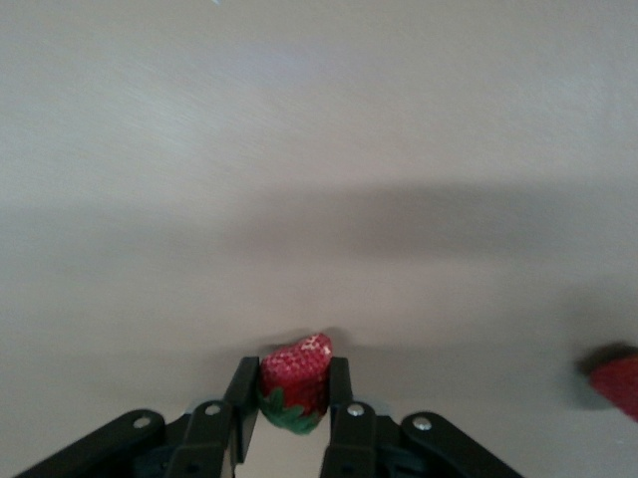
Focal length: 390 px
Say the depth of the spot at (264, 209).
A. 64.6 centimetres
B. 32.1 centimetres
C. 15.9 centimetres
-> C. 15.9 centimetres
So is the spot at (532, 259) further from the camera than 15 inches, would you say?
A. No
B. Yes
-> A. No
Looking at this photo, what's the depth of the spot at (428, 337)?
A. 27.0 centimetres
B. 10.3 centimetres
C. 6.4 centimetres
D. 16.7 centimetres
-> D. 16.7 centimetres
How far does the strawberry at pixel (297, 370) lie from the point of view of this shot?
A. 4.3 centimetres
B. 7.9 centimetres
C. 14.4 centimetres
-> C. 14.4 centimetres
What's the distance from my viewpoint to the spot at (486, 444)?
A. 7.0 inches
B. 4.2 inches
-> A. 7.0 inches
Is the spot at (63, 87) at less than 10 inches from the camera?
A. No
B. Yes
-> B. Yes
